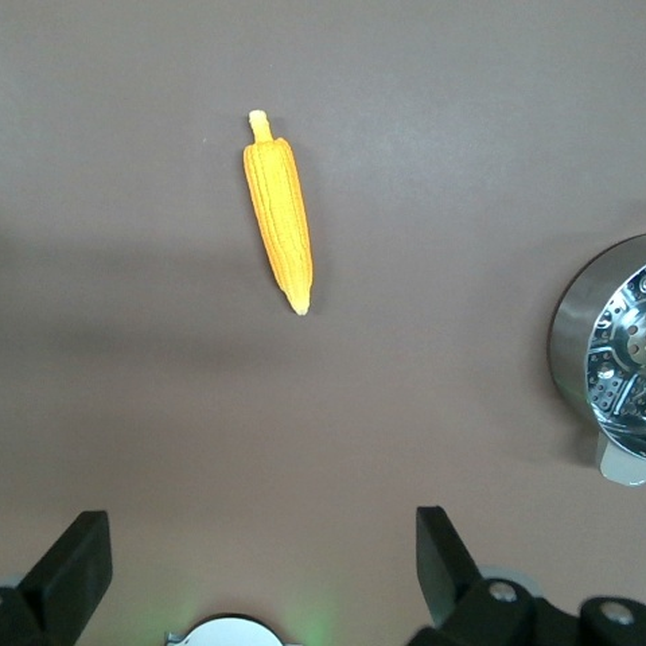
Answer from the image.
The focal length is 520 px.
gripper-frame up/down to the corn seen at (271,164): 6.9 in up
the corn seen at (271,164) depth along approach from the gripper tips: 14.4 in
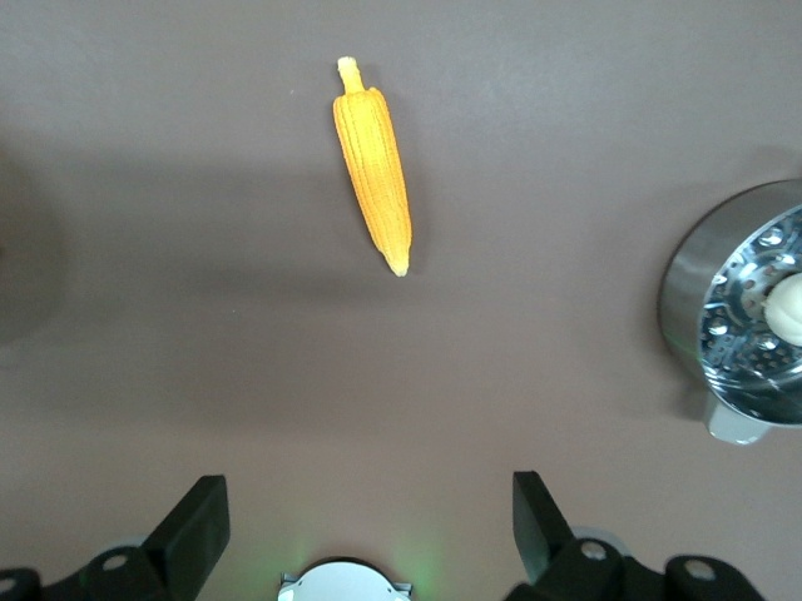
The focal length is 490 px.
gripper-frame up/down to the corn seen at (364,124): 7.4 in up
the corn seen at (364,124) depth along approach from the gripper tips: 11.7 in
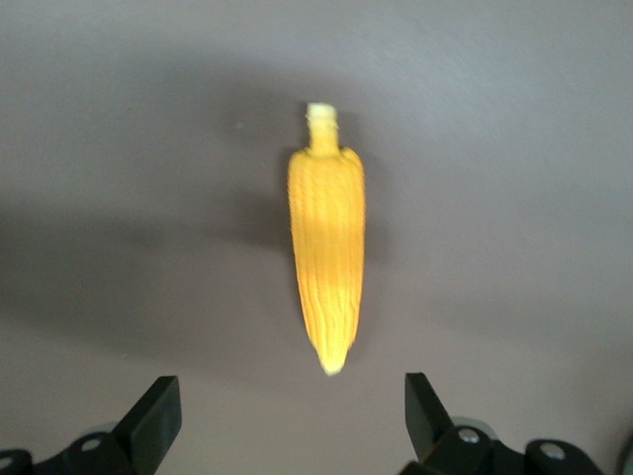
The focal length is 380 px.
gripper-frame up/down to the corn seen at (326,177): 3.5 in up
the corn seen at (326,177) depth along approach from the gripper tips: 3.4 in
